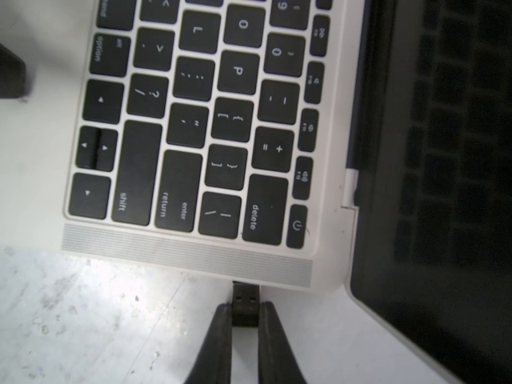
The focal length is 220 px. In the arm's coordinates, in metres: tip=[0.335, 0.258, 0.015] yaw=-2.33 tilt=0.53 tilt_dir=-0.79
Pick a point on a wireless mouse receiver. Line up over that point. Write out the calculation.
Wireless mouse receiver: at (246, 303)
Going straight down, the gripper lands at: (246, 314)
Gap right in the picture ≈ -0.001 m
Gap up in the picture ≈ 0.006 m
Picture right, in the arm's axes = (cos(yaw), sin(yaw)) = (cos(-2.33), sin(-2.33)) = (-0.688, -0.725)
Picture up, in the arm's axes = (-sin(yaw), cos(yaw)) = (0.725, -0.688)
Move = gap right · picture right + gap up · picture up = -0.001 · (-0.688, -0.725) + 0.006 · (0.725, -0.688) = (0.005, -0.003) m
New position = tip + move = (0.335, 0.258) + (0.005, -0.003) = (0.340, 0.255) m
Length of the move = √(0.005² + (-0.003)²) = 0.006 m
Lined up already (within 0.02 m)? 0.006 < 0.02, so yes
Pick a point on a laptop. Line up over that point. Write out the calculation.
Laptop: at (185, 256)
Going straight down, the gripper lands at: (246, 314)
Gap right in the picture ≈ -0.026 m
Gap up in the picture ≈ 0.025 m
Picture right, in the arm's axes = (cos(yaw), sin(yaw)) = (cos(-2.33), sin(-2.33)) = (-0.688, -0.725)
Picture up, in the arm's axes = (-sin(yaw), cos(yaw)) = (0.725, -0.688)
Move = gap right · picture right + gap up · picture up = -0.026 · (-0.688, -0.725) + 0.025 · (0.725, -0.688) = (0.036, 0.002) m
New position = tip + move = (0.335, 0.258) + (0.036, 0.002) = (0.371, 0.260) m
Length of the move = √(0.036² + 0.002²) = 0.036 m
Lined up already (within 0.02 m)? 0.036 ≥ 0.02, so no
